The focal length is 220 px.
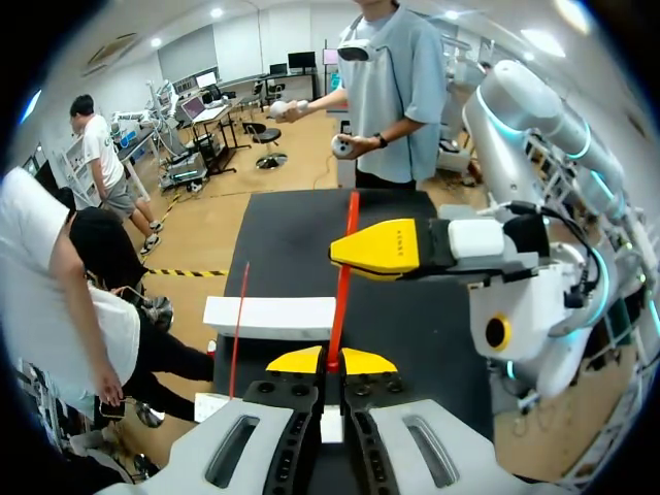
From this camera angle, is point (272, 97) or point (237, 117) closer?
point (272, 97)

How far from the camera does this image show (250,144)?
8.483 feet

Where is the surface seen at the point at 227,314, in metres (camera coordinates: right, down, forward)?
(-0.217, 0.121, 0.395)

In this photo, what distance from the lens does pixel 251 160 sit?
93.37 inches

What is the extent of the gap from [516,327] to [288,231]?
0.634 meters

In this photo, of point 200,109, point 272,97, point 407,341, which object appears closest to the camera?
point 407,341

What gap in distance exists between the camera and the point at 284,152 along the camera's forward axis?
2.457 m

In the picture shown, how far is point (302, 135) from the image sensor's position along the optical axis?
2725mm

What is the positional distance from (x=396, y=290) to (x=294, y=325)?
0.292 meters

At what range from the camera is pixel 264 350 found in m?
0.457

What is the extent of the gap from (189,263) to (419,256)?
6.140 feet

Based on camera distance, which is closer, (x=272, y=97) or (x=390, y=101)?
(x=390, y=101)

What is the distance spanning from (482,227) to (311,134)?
315.4 centimetres

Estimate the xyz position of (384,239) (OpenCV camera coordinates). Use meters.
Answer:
(0.026, -0.008, 0.113)

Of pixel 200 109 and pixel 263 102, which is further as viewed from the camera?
pixel 263 102

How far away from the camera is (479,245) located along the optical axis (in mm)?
95

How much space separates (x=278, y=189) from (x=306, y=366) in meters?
2.126

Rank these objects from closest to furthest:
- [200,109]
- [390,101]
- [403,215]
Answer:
[390,101] → [403,215] → [200,109]

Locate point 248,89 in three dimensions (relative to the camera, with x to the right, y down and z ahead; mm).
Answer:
(-1762, -3369, 3245)

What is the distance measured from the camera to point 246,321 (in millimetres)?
389

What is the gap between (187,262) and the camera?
1.514 m

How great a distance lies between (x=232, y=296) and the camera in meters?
0.532

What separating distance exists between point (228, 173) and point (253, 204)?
6.301 feet
